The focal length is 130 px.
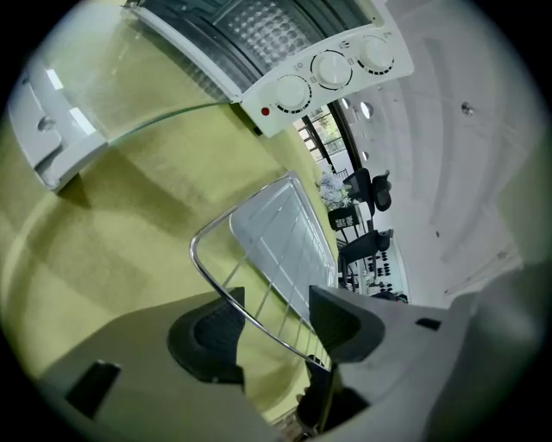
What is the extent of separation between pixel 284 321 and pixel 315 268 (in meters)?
0.148

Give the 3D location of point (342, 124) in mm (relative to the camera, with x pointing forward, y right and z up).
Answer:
(702, 444, 663)

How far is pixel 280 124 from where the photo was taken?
0.171 meters

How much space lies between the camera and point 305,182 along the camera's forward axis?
0.365 m

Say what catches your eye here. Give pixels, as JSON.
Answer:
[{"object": "wire rack", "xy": [279, 252]}]

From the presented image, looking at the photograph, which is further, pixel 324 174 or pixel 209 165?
pixel 324 174

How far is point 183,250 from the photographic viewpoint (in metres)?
0.087

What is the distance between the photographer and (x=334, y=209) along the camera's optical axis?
0.504 metres

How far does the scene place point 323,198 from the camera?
0.463 metres

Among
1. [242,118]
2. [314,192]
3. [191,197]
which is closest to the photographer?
[191,197]

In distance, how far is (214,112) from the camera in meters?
0.138

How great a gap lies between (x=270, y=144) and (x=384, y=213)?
591.4 cm

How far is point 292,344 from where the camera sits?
6.27 inches

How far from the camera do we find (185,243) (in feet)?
0.295

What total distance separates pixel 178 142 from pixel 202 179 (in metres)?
0.045

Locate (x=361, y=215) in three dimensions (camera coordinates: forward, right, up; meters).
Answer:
(0.437, 0.317, 0.028)

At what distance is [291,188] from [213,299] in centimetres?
24.5

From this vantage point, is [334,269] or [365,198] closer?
[334,269]
